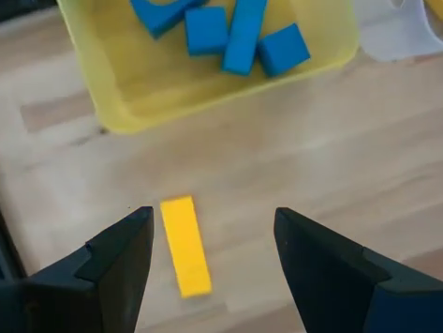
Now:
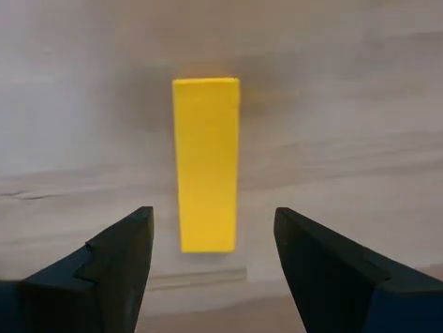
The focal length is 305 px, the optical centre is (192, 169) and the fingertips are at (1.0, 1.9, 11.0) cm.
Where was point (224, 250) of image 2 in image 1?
[206, 291]
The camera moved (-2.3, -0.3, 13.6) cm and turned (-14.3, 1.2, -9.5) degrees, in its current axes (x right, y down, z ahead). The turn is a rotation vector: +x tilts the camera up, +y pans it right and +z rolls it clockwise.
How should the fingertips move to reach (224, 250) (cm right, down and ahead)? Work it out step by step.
Match in image 1: (206, 291)
Lens distortion: small
With the camera's turn undone = (206, 291) rotated by (14.3, -1.2, 9.5) degrees = (186, 210)
Parallax in y = 210 - 250 = -40 px
Pixels from centre = 210 - 169 = 41 px
Depth = (focal length * move down - pixels from centre * move ahead) / parallax = (305 * (-0.3) - 41 * 13.6) / (-40) = (-91.5 - 557.6) / (-40) = -649.1 / (-40) = 16.2 cm
Right of the camera = (x - centre x) * depth / focal length = (224 - 192) * 16.2 / 305 = 1.7 cm
Down from the camera = (y - centre y) * depth / focal length = (250 - 169) * 16.2 / 305 = 4.3 cm
Offset = (right, down, depth) - fingertips = (1.7, 4.3, 16.2) - (1.0, 1.9, 11.0) = (0.7, 2.4, 5.2) cm
Between the fingers? no
